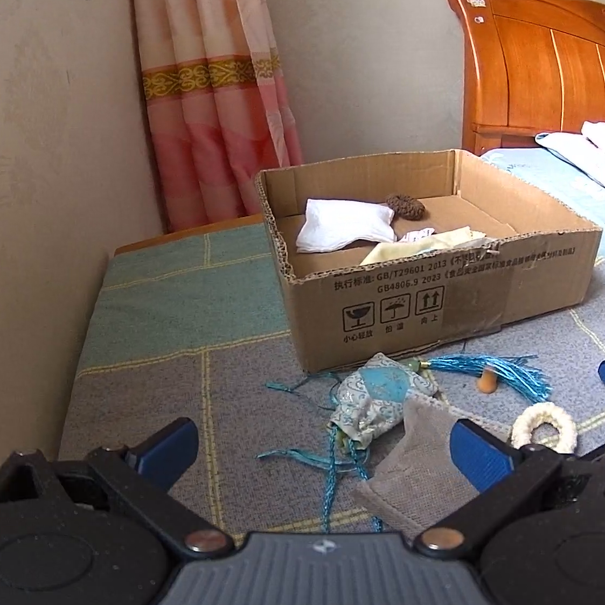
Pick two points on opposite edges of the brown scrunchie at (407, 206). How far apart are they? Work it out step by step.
Actual span ≈ 4.2 cm
Edge pixels: (386, 205), (426, 209)
Span in the image = √((426 - 386)² + (209 - 205)²) = 40 px
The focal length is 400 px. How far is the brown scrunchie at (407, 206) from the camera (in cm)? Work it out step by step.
Depth = focal length × actual span / span in the image = 400 × 4.2 / 40 = 42.0 cm
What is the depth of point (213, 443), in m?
0.23
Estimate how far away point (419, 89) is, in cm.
112.3
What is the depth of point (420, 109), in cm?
116.6
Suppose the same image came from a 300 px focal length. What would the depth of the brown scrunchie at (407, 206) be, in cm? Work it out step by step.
Depth = focal length × actual span / span in the image = 300 × 4.2 / 40 = 31.5 cm
